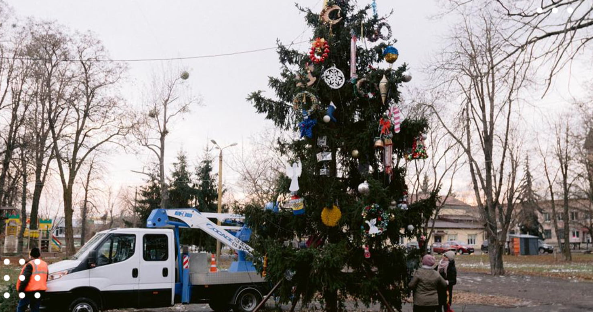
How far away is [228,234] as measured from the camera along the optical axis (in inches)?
492

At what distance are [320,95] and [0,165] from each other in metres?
30.8

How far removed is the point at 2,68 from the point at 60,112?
4.01 metres

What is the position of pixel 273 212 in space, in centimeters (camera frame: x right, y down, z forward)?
(-45, 112, 1017)

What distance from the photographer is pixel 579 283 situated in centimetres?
2432

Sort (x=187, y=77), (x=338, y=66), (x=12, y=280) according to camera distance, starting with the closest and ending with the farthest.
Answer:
(x=338, y=66) < (x=12, y=280) < (x=187, y=77)

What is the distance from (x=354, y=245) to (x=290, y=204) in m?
1.44

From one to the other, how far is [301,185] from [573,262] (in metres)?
40.2

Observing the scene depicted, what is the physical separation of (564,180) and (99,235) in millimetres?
41971

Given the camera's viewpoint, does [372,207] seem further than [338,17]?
No

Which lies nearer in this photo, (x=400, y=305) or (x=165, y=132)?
(x=400, y=305)

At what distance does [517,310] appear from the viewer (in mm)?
15191

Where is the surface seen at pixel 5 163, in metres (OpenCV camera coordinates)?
(-18.05, 0.48, 31.76)

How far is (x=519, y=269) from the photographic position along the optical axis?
3395cm

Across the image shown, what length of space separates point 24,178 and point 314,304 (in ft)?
102

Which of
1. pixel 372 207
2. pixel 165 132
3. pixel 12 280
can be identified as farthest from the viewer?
pixel 165 132

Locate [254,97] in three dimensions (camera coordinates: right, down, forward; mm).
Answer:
(-878, -1218, 10718)

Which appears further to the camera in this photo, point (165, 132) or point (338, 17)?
point (165, 132)

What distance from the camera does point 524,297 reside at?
18695 millimetres

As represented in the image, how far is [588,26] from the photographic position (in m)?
10.3

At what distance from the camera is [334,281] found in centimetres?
880

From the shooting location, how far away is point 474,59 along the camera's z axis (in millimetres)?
16509

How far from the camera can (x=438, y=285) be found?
9.27 metres
